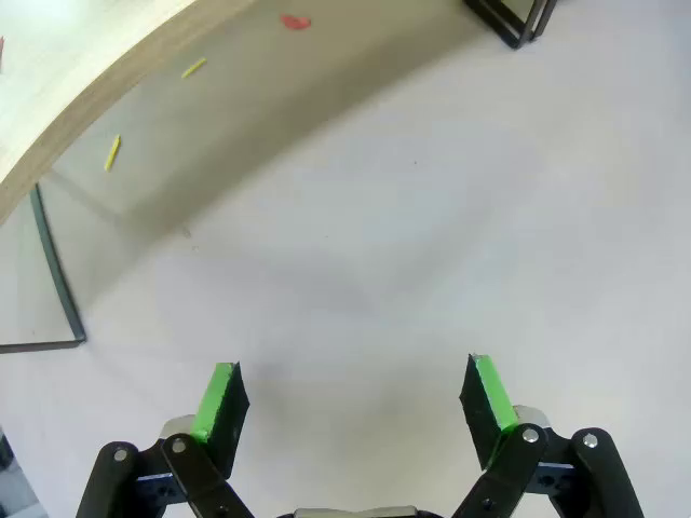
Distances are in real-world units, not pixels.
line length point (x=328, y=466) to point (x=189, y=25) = 246 mm
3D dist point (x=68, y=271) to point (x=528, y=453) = 333 mm
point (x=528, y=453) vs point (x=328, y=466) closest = point (x=528, y=453)
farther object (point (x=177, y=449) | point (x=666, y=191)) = point (x=666, y=191)
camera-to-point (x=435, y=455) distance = 223 mm
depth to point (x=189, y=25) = 97 mm
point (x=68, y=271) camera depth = 266 mm
